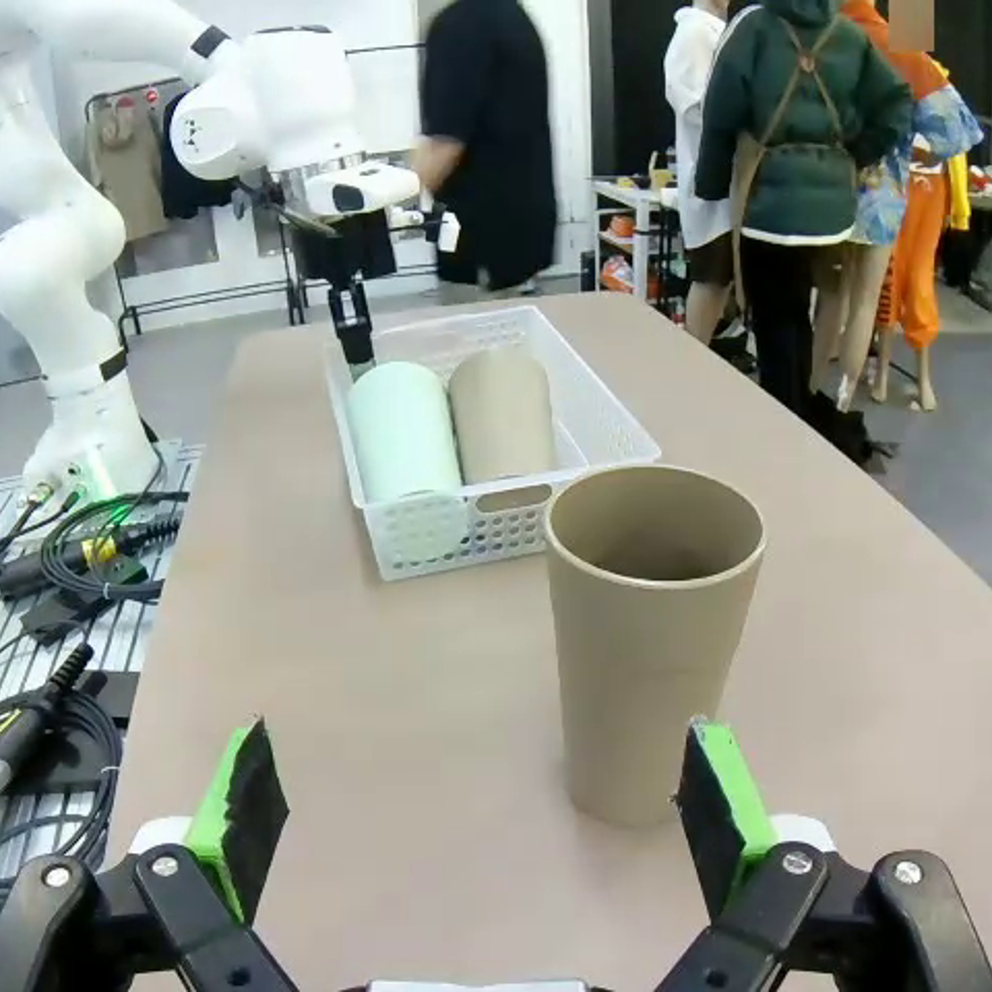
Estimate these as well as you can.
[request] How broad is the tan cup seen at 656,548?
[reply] Somewhere near 7.0 cm.
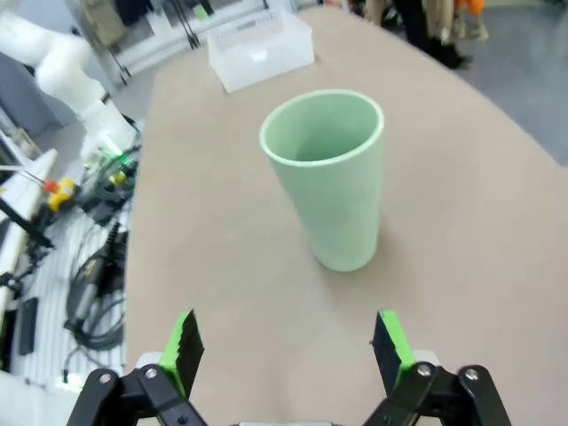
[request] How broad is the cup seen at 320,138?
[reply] Somewhere near 7.5 cm.
